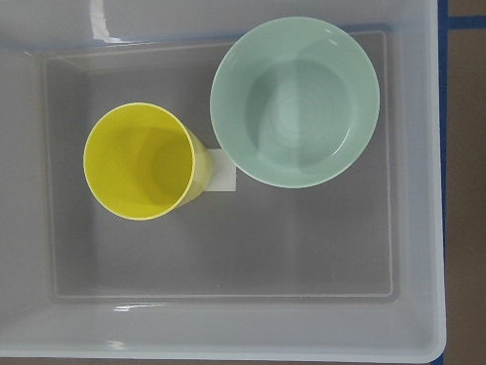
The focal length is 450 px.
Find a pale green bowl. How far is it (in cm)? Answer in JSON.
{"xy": [295, 95], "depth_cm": 36.1}
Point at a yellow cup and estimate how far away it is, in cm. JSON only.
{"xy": [147, 165], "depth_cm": 36.6}
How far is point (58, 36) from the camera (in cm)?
35.4
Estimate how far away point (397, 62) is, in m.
0.352
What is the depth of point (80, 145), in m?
0.389
